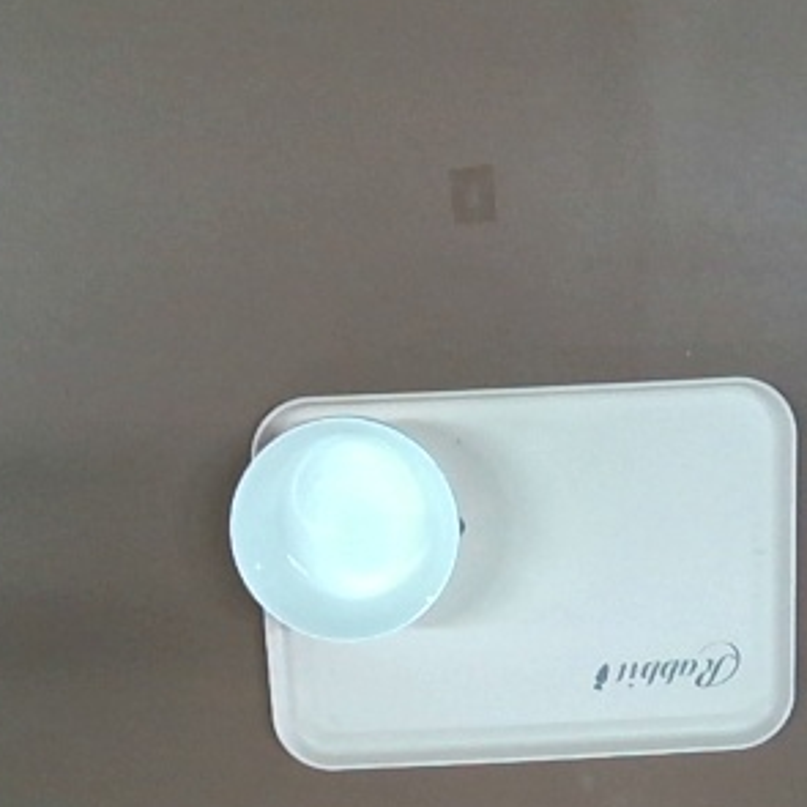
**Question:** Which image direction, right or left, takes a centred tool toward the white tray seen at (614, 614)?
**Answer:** right

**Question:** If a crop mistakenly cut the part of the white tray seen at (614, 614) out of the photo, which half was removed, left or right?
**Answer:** right

